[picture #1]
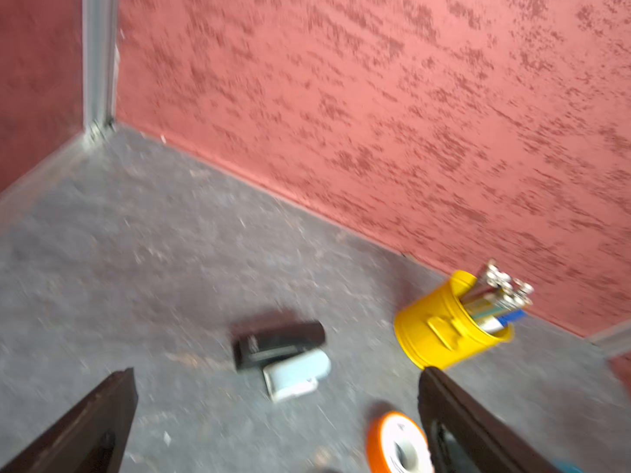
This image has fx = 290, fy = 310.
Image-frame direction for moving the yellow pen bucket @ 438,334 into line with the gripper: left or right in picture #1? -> left
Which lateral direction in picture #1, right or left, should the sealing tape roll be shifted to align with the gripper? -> left
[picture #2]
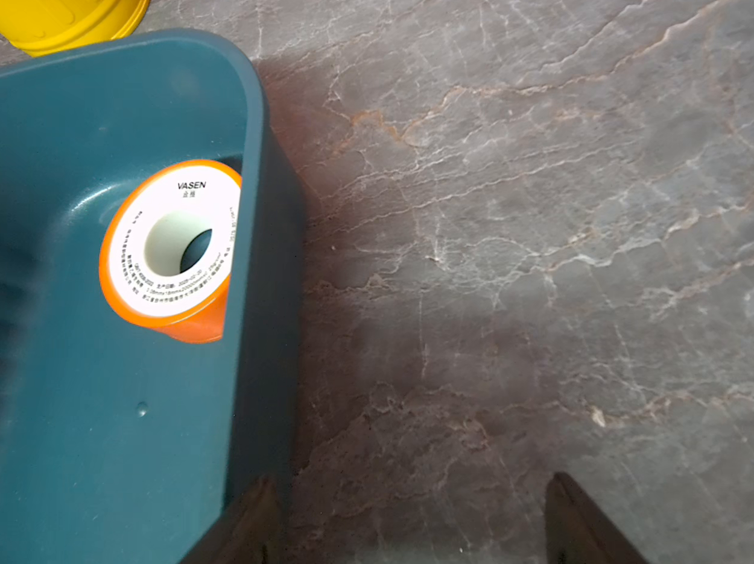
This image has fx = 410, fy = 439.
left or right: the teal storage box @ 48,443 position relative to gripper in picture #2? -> left
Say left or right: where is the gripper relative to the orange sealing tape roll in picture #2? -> right
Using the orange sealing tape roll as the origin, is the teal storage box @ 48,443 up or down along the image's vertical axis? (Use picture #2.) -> down
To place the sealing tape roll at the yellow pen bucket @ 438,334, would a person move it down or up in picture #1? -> up
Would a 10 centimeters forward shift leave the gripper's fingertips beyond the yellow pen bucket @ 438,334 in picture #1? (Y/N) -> N
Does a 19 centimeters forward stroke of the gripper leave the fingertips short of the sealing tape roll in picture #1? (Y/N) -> N
